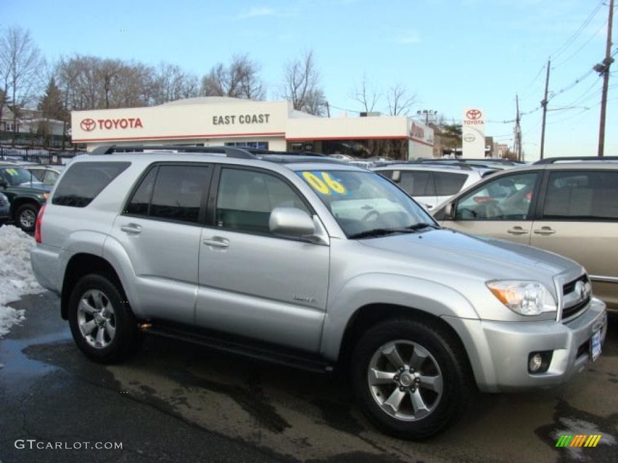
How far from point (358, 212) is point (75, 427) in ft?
7.91

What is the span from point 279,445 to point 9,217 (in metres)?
12.1

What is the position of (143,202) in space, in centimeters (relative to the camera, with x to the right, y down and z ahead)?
(-139, -25, 472)

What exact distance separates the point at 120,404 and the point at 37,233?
2.10 meters

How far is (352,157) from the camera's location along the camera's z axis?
102 feet

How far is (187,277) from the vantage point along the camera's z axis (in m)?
4.32

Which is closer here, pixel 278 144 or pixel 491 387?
pixel 491 387

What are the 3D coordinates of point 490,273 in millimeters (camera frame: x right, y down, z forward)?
(1090, 251, 3363)

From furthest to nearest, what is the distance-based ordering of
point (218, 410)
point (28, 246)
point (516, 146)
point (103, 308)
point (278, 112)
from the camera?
point (516, 146)
point (278, 112)
point (28, 246)
point (103, 308)
point (218, 410)

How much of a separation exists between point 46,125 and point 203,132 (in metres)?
45.5

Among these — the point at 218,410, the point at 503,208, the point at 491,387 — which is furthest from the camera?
the point at 503,208

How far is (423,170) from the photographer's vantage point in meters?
10.3

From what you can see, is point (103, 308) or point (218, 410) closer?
point (218, 410)

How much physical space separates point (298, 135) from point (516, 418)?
107 feet

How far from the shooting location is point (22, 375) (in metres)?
4.55

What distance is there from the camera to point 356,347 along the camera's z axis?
3.67 m

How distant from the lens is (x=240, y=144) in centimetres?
3631

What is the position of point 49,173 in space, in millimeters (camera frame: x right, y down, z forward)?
(-7466, -1674, 16141)

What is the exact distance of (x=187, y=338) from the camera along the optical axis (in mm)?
4375

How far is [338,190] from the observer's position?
4.25 metres

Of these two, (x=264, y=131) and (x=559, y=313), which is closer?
(x=559, y=313)

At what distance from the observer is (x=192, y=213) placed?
4422mm

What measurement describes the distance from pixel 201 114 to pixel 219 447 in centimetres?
3592
